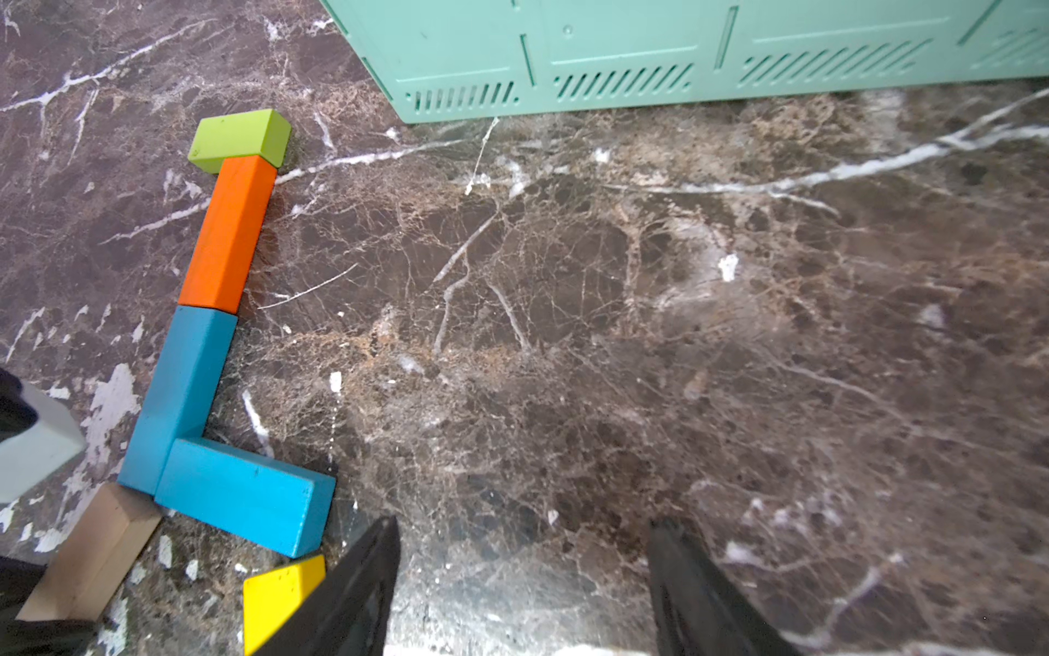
Need the closer of the green block seen at (x=253, y=133) and the blue block seen at (x=176, y=406) to the camera.

the blue block

What length does the orange block seen at (x=213, y=288) have?

8.8 centimetres

how far away is the yellow block seen at (x=278, y=591) from the camera in this shot

15.3 centimetres

What's the camera depth reading for the orange block seen at (x=213, y=288)?

20.2 centimetres

The blue block seen at (x=176, y=406) — how wide is it in reality?

3.3 centimetres

